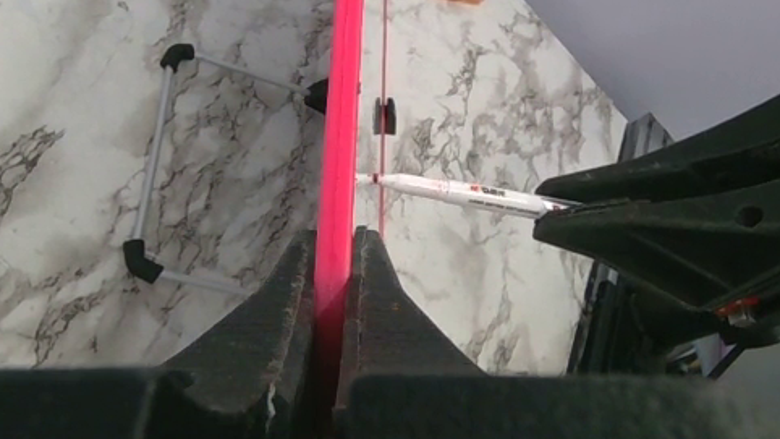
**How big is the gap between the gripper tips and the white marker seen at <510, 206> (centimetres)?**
15.6 centimetres in a straight line.

